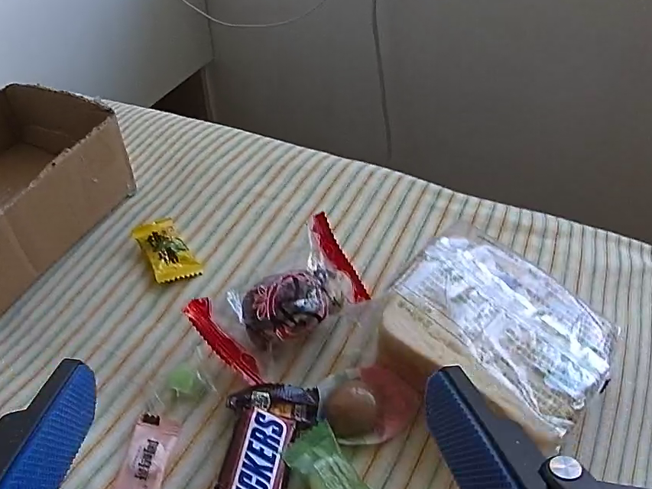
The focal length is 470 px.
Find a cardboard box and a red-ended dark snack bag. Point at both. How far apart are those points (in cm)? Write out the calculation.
Cardboard box: pixel (26, 202), depth ≈ 24.3 cm
Red-ended dark snack bag: pixel (247, 326), depth ≈ 21.3 cm
Gap in the image plane ≈ 13.9 cm
Depth gap = 24.3 − 21.3 = 3.0 cm
Straight-line distance = √(gap in the image plane² + depth gap²) = √(13.9² + 3.0²) = 14.2 cm
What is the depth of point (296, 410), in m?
0.197
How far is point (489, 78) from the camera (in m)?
0.535
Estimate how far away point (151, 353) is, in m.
0.236
